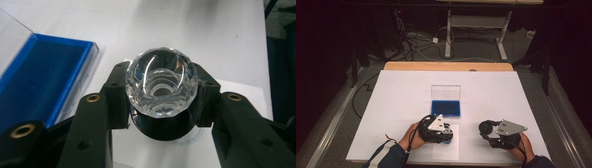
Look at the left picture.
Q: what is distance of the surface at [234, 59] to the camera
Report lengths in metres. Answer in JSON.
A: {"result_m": 0.165}
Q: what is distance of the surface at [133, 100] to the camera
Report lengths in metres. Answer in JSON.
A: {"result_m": 0.086}
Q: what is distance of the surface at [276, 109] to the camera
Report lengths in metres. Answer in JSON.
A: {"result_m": 0.180}
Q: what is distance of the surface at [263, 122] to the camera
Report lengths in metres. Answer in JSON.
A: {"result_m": 0.061}
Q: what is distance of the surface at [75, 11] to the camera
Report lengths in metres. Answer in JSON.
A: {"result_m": 0.223}
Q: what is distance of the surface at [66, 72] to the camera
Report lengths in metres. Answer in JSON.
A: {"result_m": 0.160}
